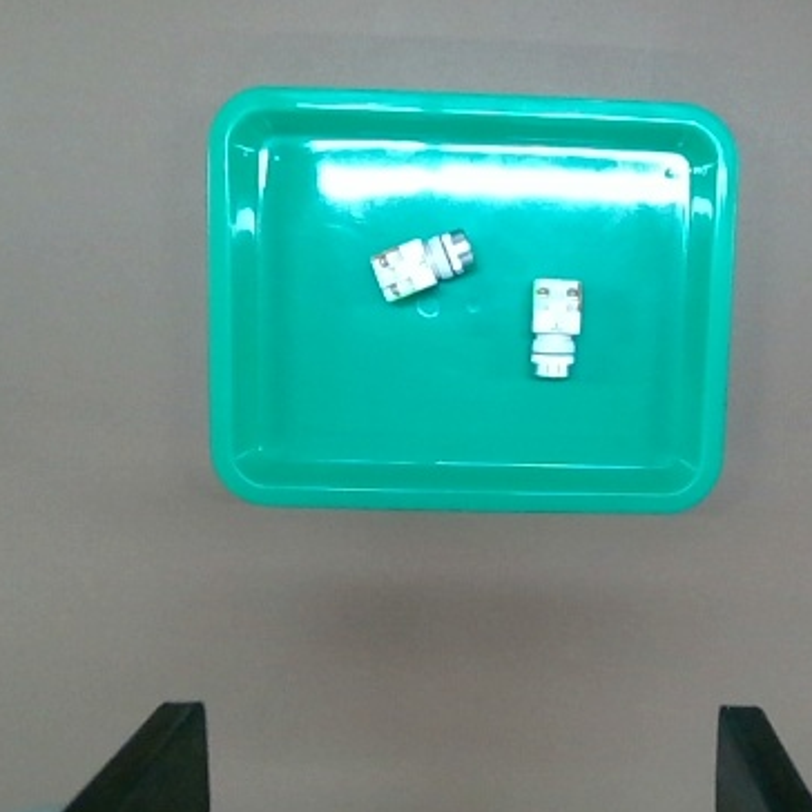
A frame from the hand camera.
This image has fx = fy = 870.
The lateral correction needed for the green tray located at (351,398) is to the left.
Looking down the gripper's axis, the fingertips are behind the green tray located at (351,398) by 42.2 cm.
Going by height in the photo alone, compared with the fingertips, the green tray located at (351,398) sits higher.
